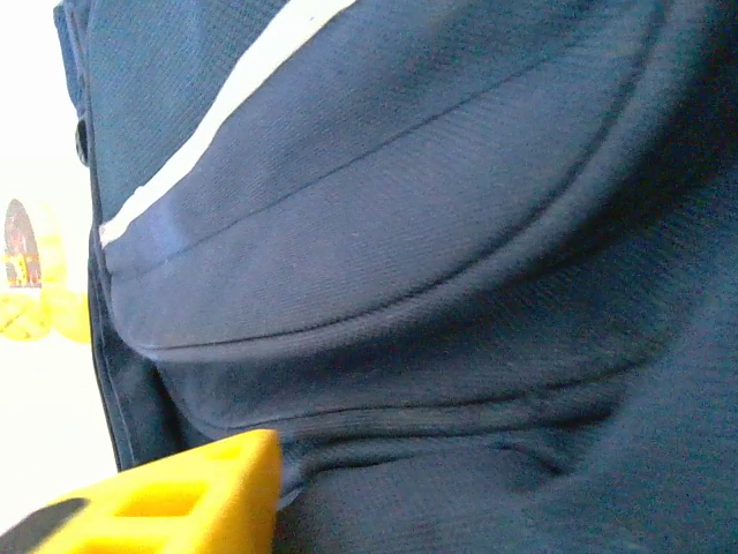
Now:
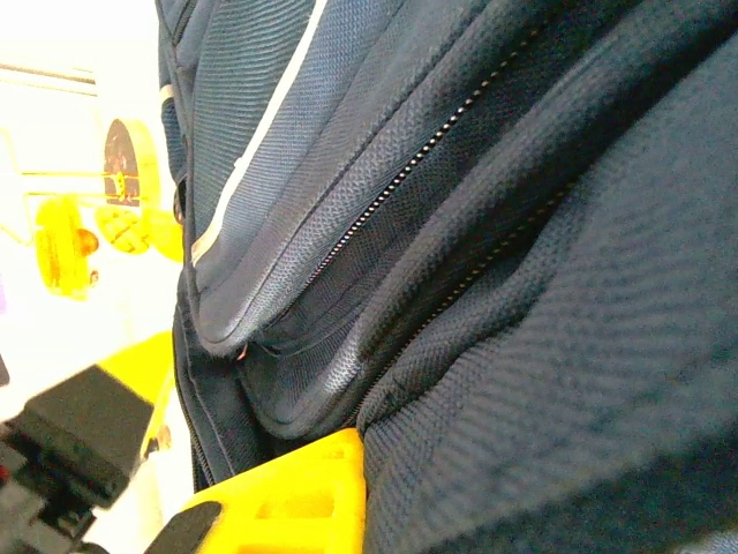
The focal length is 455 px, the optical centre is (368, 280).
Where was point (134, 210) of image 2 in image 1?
[32, 293]
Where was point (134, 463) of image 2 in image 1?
out of view
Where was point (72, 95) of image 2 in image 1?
out of view
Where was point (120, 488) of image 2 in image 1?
out of view
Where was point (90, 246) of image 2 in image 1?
out of view
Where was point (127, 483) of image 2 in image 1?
out of view
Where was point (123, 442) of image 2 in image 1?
out of view
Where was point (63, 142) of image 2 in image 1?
out of view
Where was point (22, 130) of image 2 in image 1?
out of view
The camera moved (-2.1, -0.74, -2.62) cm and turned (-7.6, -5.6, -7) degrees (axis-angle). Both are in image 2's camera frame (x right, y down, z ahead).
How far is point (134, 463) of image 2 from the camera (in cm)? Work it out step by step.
In image 1: out of view, so can't triangulate
Estimated depth ≈ 21.9 cm
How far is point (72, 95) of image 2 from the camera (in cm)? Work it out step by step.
In image 1: out of view, so can't triangulate
Estimated depth ≈ 68.8 cm
